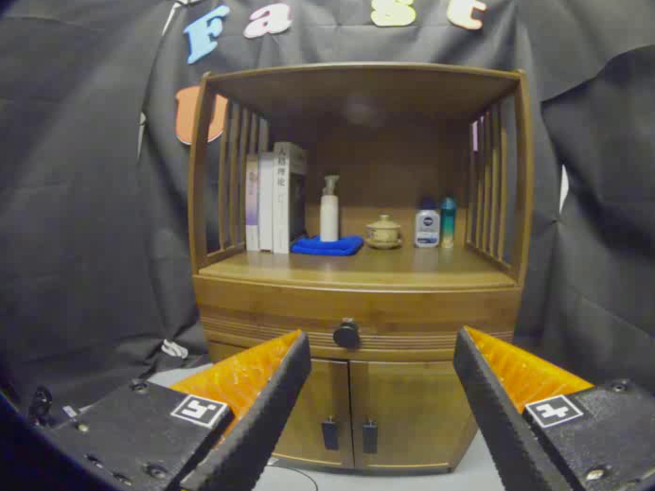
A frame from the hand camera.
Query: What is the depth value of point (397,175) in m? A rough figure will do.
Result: The depth is 0.77 metres.
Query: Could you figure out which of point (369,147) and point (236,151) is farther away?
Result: Looks like point (369,147).
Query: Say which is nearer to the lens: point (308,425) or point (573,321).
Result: Point (308,425), I think.
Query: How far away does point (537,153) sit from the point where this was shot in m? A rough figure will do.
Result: Point (537,153) sits about 0.88 metres away.
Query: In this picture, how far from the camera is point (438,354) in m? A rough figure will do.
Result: It's 0.45 metres away.
